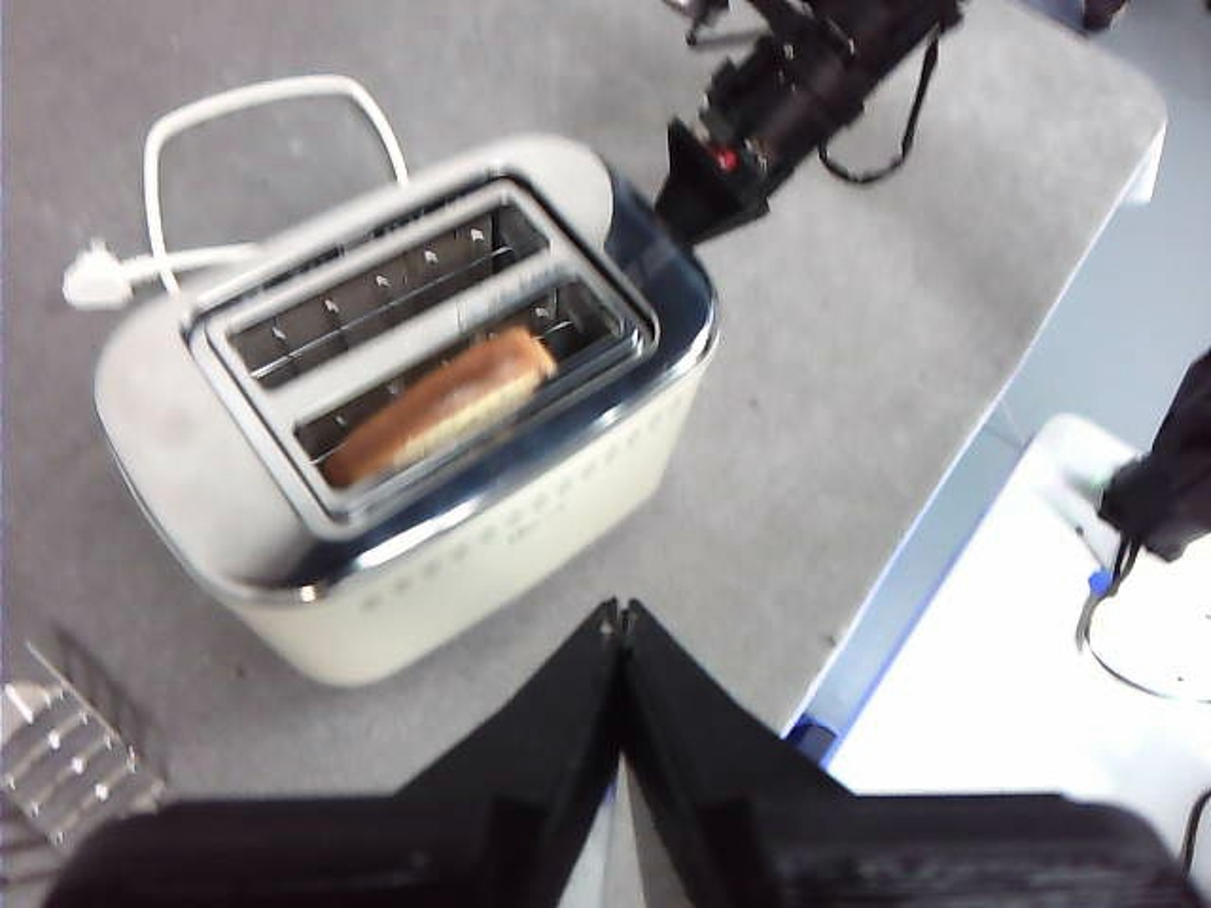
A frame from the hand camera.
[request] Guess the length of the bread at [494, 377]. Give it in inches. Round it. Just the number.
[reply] 4
